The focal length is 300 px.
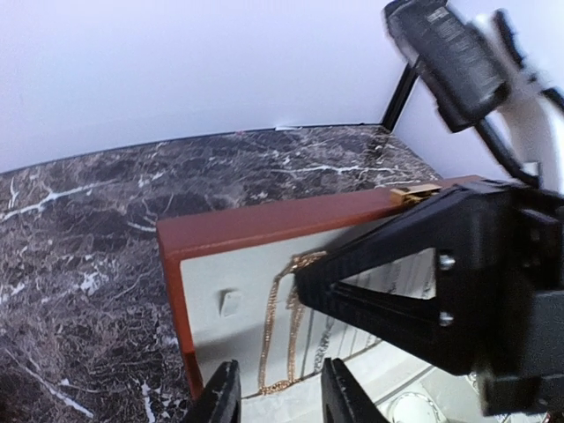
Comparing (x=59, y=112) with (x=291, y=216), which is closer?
(x=291, y=216)

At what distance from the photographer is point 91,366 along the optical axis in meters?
0.219

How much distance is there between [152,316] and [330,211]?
237 mm

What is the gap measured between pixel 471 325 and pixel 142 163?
458 mm

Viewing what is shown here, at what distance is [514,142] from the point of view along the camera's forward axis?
0.086 metres

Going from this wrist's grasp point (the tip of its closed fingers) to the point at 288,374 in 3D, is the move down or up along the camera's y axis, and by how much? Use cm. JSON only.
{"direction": "down", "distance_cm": 3.9}

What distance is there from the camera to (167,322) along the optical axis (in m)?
0.273

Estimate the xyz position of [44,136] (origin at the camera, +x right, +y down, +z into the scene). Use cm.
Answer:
(-37.0, -12.3, 37.8)

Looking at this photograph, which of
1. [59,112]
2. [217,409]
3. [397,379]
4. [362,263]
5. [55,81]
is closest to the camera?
[217,409]

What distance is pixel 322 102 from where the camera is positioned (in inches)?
25.24

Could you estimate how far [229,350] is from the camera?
0.124 meters

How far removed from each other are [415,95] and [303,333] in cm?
78.1

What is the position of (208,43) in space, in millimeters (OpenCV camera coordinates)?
(-107, -273, 430)

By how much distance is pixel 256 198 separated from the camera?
0.431 metres

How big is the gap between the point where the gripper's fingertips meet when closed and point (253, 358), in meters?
0.048

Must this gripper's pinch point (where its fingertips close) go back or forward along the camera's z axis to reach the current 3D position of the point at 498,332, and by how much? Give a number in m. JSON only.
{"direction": "back", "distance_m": 0.021}

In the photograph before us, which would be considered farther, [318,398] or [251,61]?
[251,61]

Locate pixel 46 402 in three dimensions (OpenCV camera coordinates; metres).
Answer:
(-0.204, 0.170, 0.179)

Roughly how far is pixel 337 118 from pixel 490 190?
66.2 cm

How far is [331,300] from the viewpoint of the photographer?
11.7 centimetres

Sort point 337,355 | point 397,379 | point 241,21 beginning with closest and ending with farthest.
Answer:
point 337,355 < point 397,379 < point 241,21

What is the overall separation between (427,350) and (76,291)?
0.320 m

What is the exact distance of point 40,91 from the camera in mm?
331

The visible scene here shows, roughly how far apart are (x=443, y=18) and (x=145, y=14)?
427mm

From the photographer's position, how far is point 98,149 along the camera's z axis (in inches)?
17.76

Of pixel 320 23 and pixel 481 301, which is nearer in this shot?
pixel 481 301

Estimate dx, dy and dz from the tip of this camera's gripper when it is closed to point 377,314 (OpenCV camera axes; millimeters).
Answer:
(38, -15, 16)
